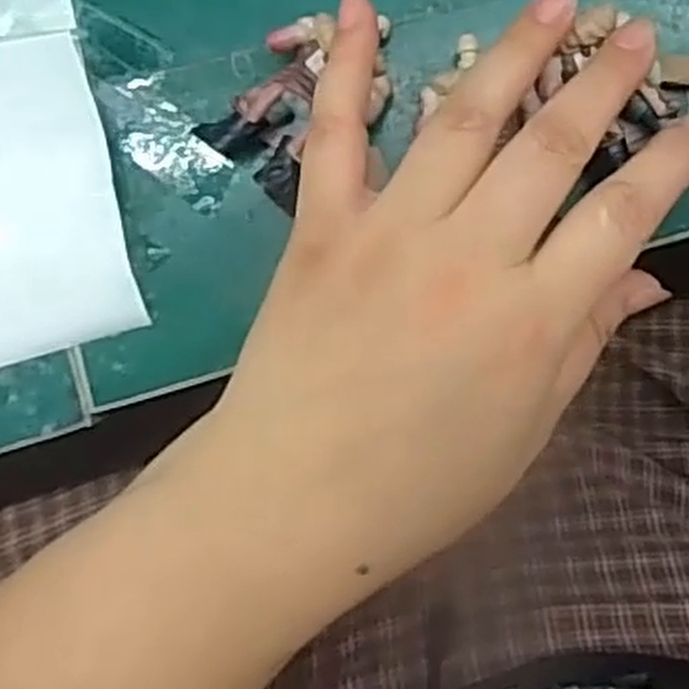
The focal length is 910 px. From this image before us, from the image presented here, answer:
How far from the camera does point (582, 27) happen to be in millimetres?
239

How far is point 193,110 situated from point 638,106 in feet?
0.426

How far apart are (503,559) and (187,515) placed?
6.57 inches

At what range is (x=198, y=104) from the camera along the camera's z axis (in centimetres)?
27.1

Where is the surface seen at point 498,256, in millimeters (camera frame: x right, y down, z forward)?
(36, -21, 213)

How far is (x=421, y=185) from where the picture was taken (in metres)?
0.222

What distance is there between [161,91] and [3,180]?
1.90 inches

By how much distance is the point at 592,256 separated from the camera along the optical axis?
0.706ft

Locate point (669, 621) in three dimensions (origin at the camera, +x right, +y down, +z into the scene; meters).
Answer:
(0.118, 0.097, 0.339)

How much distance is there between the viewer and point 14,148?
0.873ft

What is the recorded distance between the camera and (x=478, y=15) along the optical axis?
0.859 ft

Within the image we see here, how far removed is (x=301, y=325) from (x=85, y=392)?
0.277 ft

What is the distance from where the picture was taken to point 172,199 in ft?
0.900

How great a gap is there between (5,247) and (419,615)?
18.9 cm

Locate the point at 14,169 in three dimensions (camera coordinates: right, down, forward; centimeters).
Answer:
(-9.0, -5.0, 26.8)

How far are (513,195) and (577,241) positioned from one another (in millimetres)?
19

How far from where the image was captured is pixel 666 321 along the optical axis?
16.96 inches

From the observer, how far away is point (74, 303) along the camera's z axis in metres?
0.272
